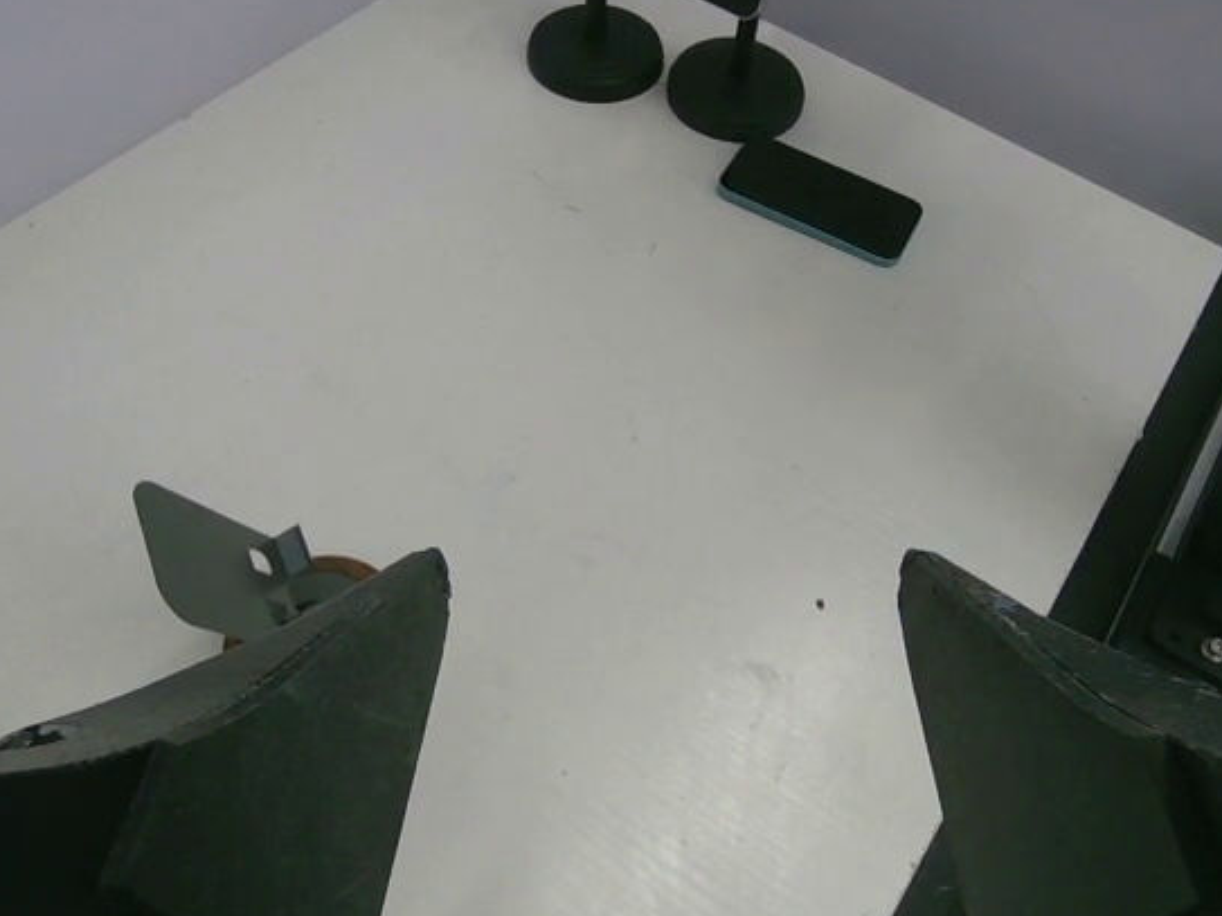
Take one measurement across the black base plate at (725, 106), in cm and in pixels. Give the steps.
Physical size: about 11.0 cm
Opposite edges: (669, 90), (804, 90)
Apparent size = 804 - 669 = 135 px
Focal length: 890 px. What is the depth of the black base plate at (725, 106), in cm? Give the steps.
Depth = focal length * physical size / apparent size = 890 * 11.0 / 135 = 72.5 cm
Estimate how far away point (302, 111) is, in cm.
66.5
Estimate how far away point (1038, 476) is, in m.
0.556
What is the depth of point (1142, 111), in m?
0.695
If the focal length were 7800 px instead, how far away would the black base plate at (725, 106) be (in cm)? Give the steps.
Depth = focal length * physical size / apparent size = 7800 * 11.0 / 135 = 635.6 cm
